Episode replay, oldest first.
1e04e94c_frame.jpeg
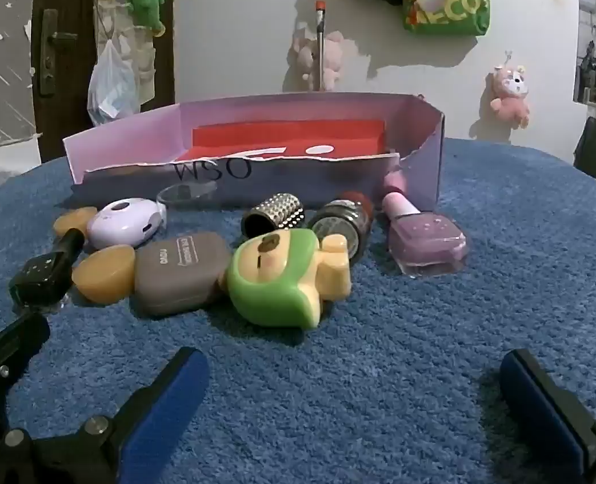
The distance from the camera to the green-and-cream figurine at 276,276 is 12.1 centimeters.
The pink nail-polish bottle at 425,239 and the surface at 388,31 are 131.5 centimeters apart.
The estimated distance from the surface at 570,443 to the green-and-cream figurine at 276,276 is 10.2 centimeters.
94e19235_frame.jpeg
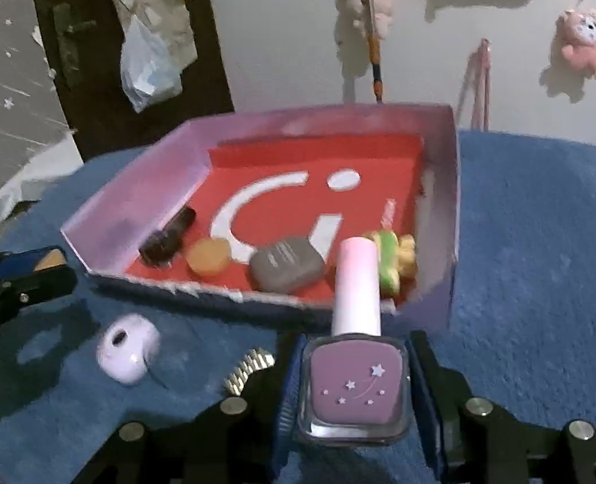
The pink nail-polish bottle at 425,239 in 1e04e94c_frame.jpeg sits 15.7 centimeters from the camera.
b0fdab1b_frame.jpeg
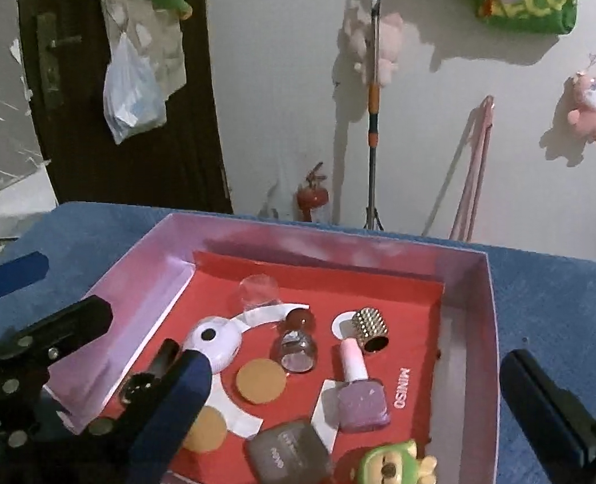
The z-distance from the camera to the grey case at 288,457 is 19.3 centimeters.
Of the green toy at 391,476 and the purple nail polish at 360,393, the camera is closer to the green toy.
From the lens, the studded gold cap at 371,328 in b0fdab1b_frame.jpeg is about 26.2 centimeters away.
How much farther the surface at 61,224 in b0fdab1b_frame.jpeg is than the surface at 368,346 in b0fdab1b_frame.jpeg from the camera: 25.7 centimeters.
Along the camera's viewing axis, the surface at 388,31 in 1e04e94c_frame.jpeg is 115.1 centimeters out.
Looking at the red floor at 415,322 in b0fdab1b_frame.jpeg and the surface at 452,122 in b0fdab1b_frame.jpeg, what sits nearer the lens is the red floor at 415,322 in b0fdab1b_frame.jpeg.
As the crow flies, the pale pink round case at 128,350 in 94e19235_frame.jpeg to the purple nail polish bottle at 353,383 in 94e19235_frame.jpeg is 17.1 centimeters.
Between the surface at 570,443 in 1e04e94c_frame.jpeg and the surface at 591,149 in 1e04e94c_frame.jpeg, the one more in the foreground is the surface at 570,443 in 1e04e94c_frame.jpeg.
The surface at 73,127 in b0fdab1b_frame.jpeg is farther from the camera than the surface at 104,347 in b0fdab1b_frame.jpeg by 49.3 centimeters.
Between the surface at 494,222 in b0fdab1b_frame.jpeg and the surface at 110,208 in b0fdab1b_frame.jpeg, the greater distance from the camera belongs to the surface at 494,222 in b0fdab1b_frame.jpeg.
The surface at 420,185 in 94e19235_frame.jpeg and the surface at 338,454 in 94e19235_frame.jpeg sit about 24.2 centimeters from each other.
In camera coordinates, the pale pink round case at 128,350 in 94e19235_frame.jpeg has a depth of 20.7 centimeters.
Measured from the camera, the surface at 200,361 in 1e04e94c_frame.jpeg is 10.6 centimeters away.
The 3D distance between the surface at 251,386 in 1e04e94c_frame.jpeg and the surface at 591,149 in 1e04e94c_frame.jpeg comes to 160.0 centimeters.
